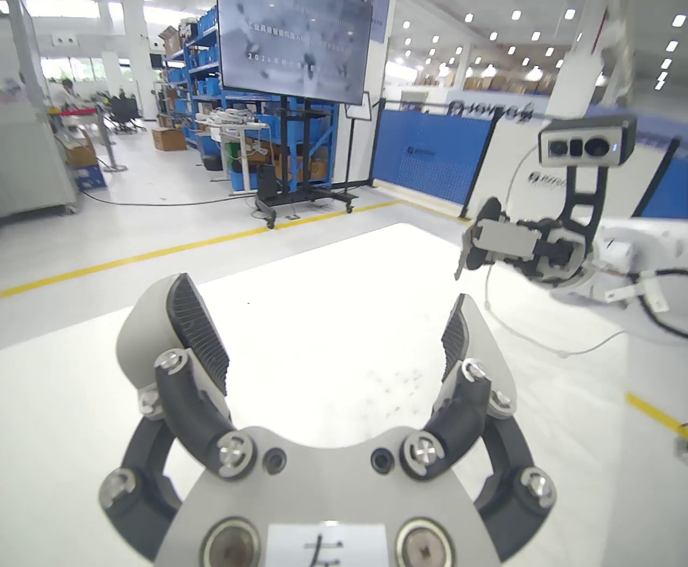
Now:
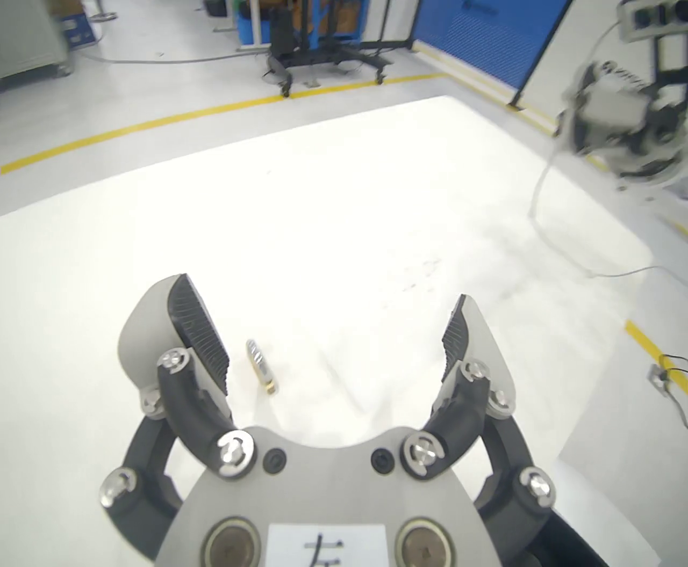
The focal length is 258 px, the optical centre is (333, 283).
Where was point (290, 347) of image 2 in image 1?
hidden
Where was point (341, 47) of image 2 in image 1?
[315, 189]
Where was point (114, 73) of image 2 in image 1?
[119, 213]
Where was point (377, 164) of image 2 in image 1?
[348, 286]
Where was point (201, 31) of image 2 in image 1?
[200, 181]
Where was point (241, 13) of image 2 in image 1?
[233, 168]
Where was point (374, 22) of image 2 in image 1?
[340, 169]
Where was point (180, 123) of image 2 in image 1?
[175, 254]
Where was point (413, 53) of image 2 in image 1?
[373, 188]
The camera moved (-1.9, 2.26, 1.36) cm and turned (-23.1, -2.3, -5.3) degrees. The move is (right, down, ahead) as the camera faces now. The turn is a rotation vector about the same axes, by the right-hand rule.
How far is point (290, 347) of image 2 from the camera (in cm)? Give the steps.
In image 1: hidden, so can't triangulate
Depth ≈ 25.9 cm
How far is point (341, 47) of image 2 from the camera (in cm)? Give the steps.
In image 1: (315, 189)
Lens distortion: too large to triangulate
Depth ≈ 223.6 cm
